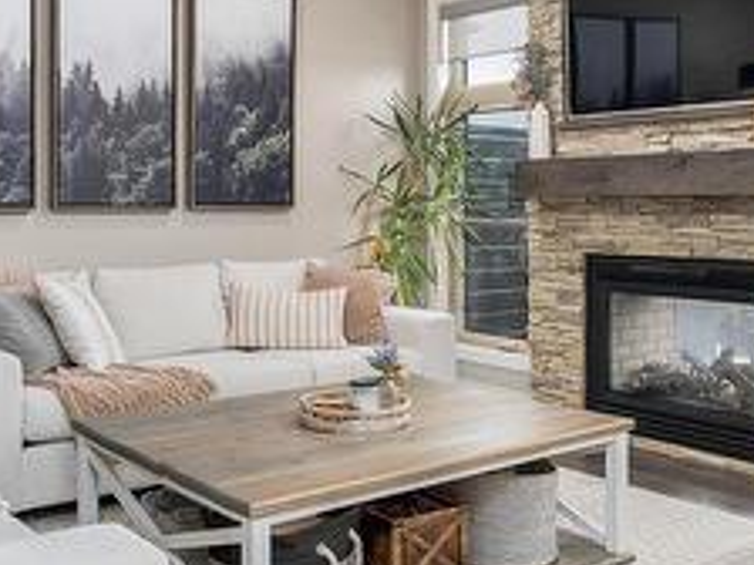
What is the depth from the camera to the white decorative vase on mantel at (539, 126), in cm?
511.7
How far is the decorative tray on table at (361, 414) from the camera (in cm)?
300.6
